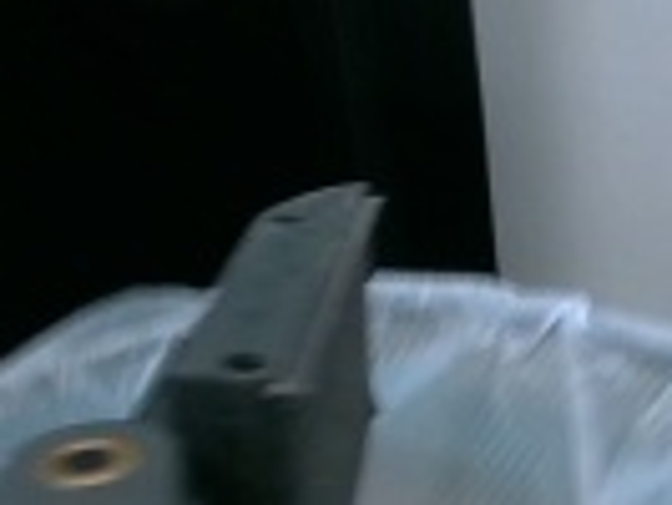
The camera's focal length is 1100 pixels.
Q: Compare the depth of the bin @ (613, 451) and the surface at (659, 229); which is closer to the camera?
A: bin @ (613, 451)
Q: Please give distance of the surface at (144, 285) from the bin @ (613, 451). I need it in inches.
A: 53
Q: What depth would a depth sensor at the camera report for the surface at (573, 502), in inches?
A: 10
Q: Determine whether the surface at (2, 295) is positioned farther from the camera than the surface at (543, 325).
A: Yes.
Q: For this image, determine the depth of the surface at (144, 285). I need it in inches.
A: 61
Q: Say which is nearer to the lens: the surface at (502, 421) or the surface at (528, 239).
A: surface at (502, 421)
